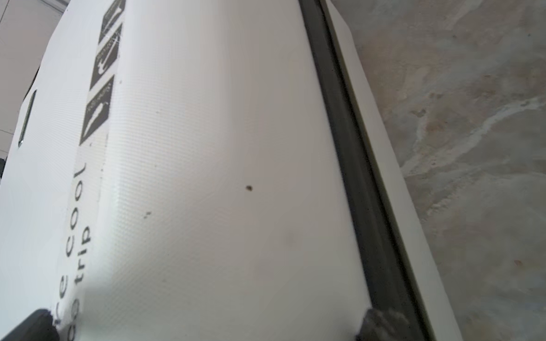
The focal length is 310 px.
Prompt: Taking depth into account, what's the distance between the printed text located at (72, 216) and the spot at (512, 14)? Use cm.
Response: roughly 29.8 cm

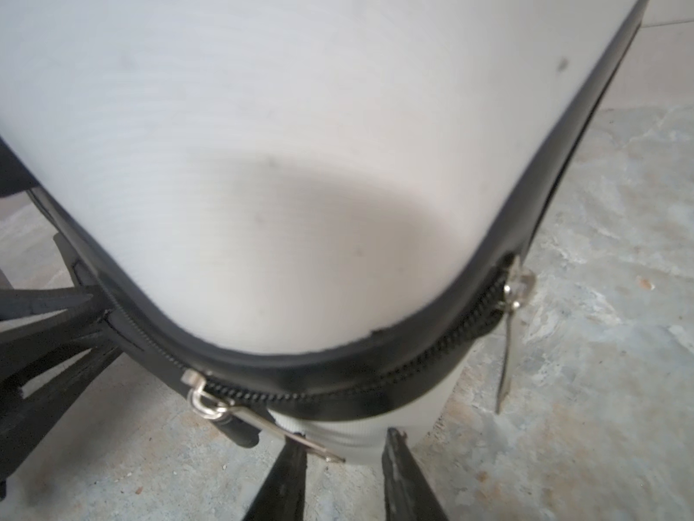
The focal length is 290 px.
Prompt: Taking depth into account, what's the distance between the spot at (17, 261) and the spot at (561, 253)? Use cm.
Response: roughly 58.0 cm

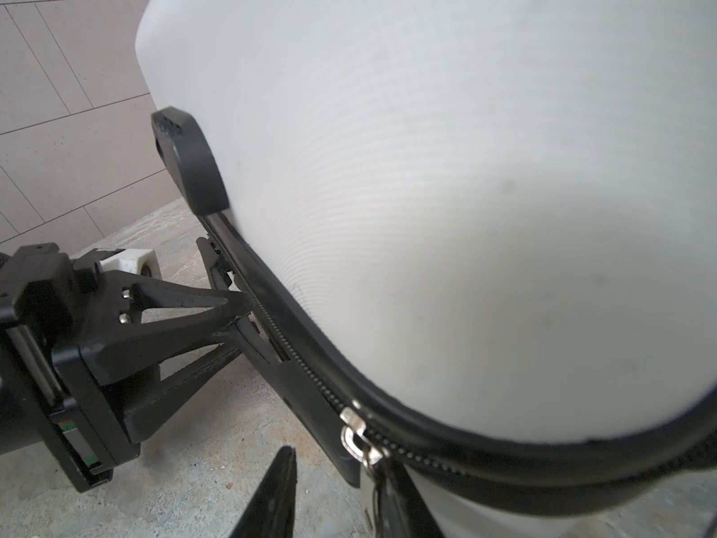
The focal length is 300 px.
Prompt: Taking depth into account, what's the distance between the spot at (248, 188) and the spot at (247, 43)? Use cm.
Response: roughly 3.4 cm

